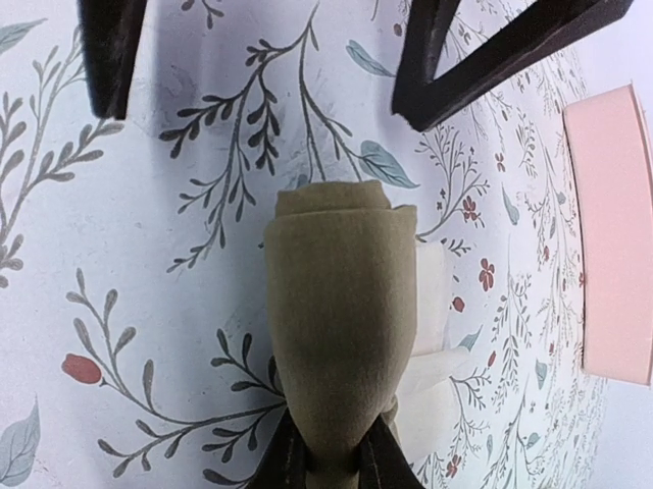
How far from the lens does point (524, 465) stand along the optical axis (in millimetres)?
207

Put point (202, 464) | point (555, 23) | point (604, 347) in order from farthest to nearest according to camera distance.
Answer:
point (604, 347)
point (202, 464)
point (555, 23)

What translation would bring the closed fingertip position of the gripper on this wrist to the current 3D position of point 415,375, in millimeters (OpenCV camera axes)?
(33, 0, 32)

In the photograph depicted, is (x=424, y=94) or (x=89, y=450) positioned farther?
(x=424, y=94)

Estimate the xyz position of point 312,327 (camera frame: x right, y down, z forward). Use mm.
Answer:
(-3, 19, 74)

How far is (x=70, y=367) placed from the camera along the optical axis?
0.066m

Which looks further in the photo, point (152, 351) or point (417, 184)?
point (417, 184)

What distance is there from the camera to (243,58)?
97 millimetres

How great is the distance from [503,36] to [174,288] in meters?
0.108

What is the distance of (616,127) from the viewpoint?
0.226 meters

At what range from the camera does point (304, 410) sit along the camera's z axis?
0.073 m

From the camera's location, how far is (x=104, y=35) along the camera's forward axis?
0.236 ft

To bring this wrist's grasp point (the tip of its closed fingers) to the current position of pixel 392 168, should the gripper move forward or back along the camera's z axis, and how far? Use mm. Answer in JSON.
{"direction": "forward", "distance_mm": 37}

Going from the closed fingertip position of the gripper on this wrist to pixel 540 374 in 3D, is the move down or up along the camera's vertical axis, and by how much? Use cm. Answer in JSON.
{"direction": "down", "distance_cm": 4.6}

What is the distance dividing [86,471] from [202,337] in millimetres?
54

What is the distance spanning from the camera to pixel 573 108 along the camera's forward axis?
26.2cm

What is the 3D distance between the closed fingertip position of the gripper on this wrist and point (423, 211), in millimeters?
88

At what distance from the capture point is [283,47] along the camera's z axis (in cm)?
10.6

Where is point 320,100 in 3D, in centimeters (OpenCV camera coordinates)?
(-0.3, -4.9, 11.3)

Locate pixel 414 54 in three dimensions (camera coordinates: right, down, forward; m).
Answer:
(0.026, -0.057, 0.092)

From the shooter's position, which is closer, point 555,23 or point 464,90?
point 555,23

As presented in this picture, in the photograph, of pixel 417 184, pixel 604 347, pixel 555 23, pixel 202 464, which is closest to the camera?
pixel 555 23

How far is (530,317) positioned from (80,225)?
0.239m

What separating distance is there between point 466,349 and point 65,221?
0.549 ft

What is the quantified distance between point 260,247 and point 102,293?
4.6cm

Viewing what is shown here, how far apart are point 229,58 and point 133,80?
31 mm

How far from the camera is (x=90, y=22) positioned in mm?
69
